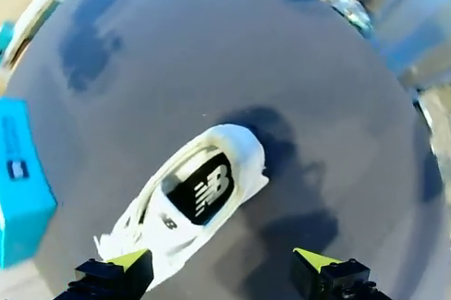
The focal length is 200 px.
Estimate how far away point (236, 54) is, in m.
0.233
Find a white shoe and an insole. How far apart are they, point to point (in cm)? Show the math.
White shoe: pixel (213, 174), depth ≈ 20.3 cm
Insole: pixel (201, 196), depth ≈ 20.5 cm
Difference across the image ≈ 2.7 cm
Depth difference = 20.5 − 20.3 = 0.2 cm
Distance = √(difference across the image² + depth difference²) = √(2.7² + 0.2²) = 2.7 cm
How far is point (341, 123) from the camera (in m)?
0.223
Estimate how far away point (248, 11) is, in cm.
22.3
